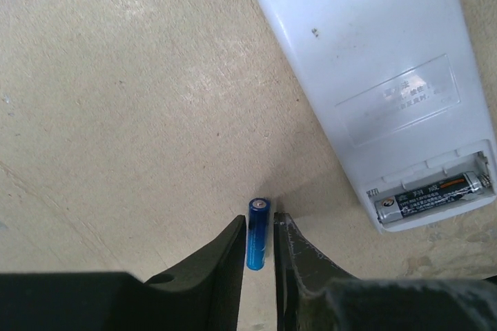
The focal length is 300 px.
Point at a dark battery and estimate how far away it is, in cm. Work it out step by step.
Location: (437, 194)
Opposite edges: (378, 213), (488, 178)
Apparent size = sqrt((488 - 378)^2 + (213 - 178)^2) = 115 px
Physical size ≈ 4.4 cm
Depth = focal length * physical size / apparent size = 300 * 4.4 / 115 = 11.5 cm
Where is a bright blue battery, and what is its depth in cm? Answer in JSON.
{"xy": [257, 225], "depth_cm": 14.7}
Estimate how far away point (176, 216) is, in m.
0.17
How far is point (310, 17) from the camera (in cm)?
9.2
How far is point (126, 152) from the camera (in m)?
0.15
